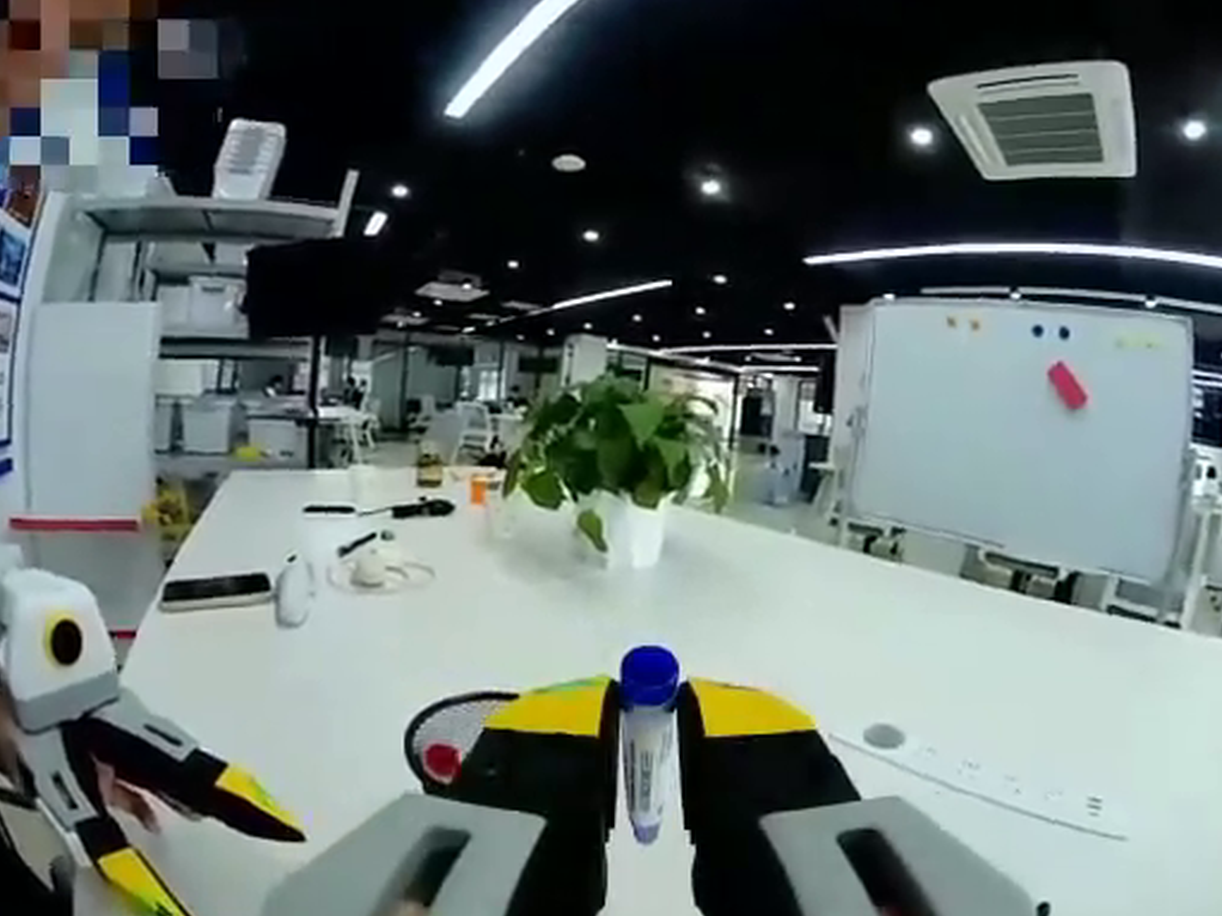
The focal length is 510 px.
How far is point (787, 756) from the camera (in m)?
0.071
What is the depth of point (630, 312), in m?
4.957
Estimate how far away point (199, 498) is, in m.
1.865
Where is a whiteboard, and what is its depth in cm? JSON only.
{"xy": [969, 448], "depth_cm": 102.4}
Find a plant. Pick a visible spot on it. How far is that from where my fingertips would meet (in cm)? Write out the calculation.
Where the fingertips would meet: pixel (673, 665), depth ≈ 12.8 cm
Plant: pixel (613, 436), depth ≈ 71.0 cm
Forward = object depth - fingertip depth = 71.0 - 12.8 = 58.2 cm
Right of the fingertips ≈ -3.7 cm
Down from the fingertips ≈ -8.8 cm
Distance = sqrt(forward^2 + right^2 + down^2) = sqrt(58.2^2 + (-3.7)^2 + (-8.8)^2) = 59.0 cm
